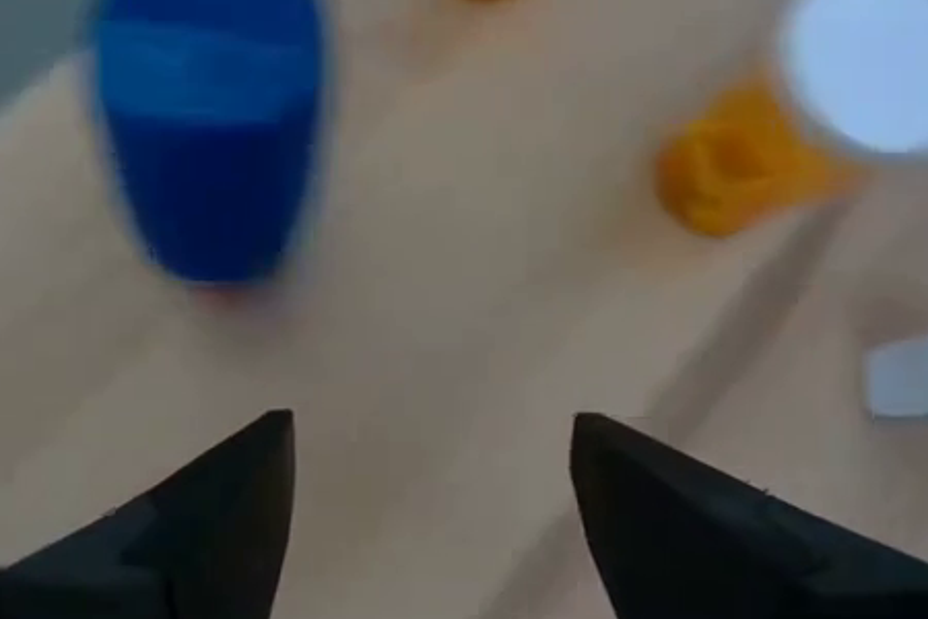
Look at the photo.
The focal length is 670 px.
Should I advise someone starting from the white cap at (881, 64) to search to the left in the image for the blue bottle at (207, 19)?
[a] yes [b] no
[a] yes
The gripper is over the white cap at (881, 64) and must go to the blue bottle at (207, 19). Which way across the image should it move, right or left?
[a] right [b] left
[b] left
